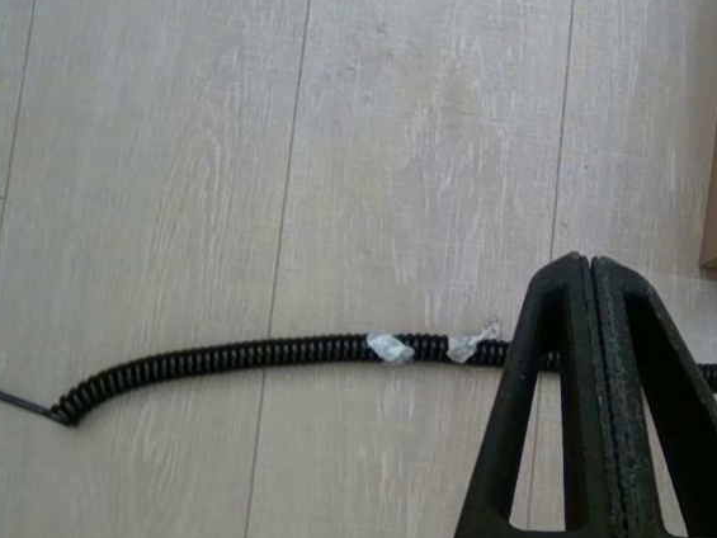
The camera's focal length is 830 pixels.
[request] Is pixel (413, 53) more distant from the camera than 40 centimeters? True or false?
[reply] true
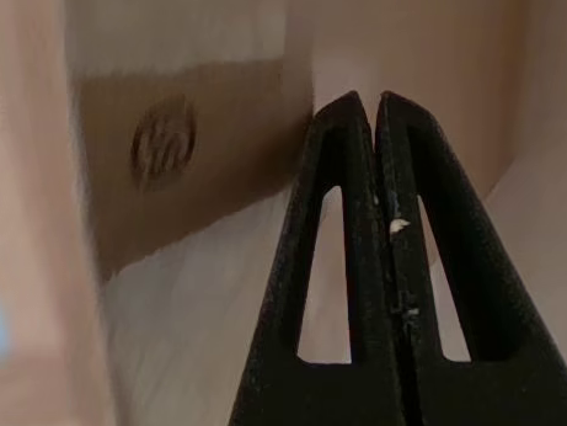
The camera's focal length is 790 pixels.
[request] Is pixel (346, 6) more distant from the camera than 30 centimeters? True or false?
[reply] false
